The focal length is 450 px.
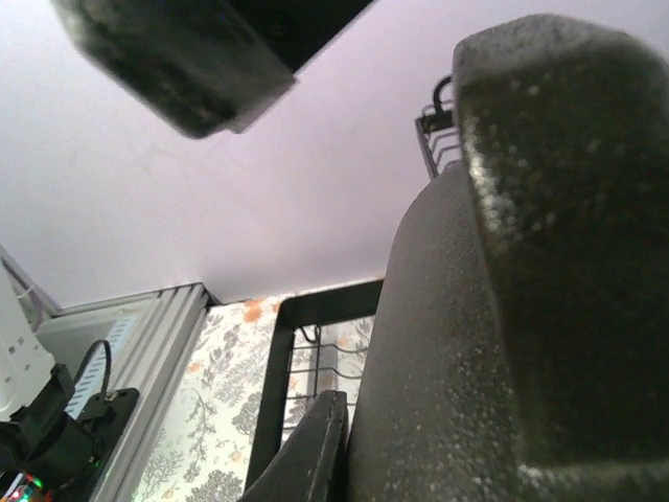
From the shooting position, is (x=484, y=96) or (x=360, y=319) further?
(x=360, y=319)

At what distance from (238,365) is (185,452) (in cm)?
11.7

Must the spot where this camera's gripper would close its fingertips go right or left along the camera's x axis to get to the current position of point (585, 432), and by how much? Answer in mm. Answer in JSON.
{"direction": "right", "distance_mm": 20}

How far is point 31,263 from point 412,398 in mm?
851

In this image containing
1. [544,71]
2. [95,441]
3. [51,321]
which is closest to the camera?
[544,71]

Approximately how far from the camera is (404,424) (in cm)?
7.2

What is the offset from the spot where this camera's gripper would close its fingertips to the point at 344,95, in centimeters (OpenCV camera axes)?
(0.4, -22.5, 45.8)

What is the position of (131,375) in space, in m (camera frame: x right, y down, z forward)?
(-0.273, 0.168, 0.622)

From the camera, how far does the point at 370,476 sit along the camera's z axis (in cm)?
7.1

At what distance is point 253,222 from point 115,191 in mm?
199

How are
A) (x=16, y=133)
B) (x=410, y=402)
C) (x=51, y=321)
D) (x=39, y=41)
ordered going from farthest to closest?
(x=51, y=321), (x=16, y=133), (x=39, y=41), (x=410, y=402)

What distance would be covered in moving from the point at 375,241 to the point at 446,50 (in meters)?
0.281

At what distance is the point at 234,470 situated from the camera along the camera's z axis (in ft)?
0.220

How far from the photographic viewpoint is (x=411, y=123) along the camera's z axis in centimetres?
56.4

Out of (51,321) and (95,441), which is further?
(51,321)

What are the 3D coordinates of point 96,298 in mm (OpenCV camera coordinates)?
(-406, 82, 798)

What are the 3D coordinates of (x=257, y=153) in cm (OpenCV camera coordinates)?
(-10.1, -13.0, 60.9)

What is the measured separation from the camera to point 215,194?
0.652 m

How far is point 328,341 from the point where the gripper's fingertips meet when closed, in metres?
0.468

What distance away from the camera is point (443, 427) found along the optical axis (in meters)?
0.065

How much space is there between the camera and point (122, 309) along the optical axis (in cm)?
76.6

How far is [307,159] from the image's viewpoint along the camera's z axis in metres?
0.607

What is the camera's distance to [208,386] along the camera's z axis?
565mm

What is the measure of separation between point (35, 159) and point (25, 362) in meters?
0.345

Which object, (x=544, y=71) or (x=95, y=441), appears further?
(x=95, y=441)

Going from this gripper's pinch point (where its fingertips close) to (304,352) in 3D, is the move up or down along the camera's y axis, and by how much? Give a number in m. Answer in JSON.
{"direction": "down", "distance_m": 0.091}
